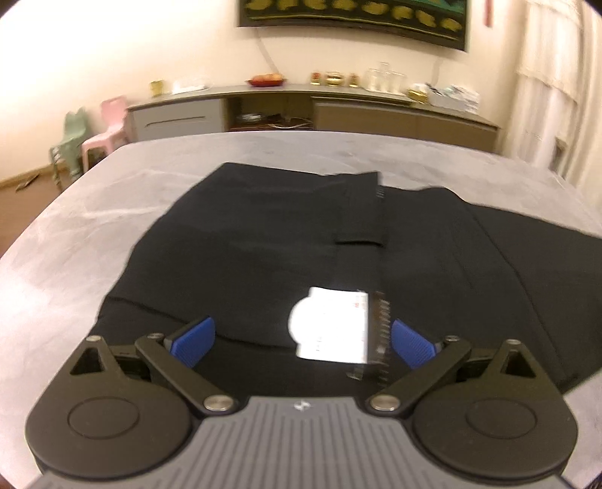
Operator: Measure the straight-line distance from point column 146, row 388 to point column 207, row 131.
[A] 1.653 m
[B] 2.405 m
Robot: [A] 1.653 m
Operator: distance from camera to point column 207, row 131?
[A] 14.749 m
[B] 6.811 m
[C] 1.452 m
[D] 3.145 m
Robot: [C] 1.452 m
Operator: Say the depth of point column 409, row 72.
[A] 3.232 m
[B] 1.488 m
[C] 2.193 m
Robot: [B] 1.488 m
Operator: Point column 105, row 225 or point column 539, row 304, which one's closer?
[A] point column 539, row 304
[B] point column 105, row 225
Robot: [A] point column 539, row 304
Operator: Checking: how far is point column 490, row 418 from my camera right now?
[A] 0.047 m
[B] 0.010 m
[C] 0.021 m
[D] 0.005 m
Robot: [A] 0.047 m
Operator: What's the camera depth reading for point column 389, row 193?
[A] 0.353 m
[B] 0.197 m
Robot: [A] 0.353 m
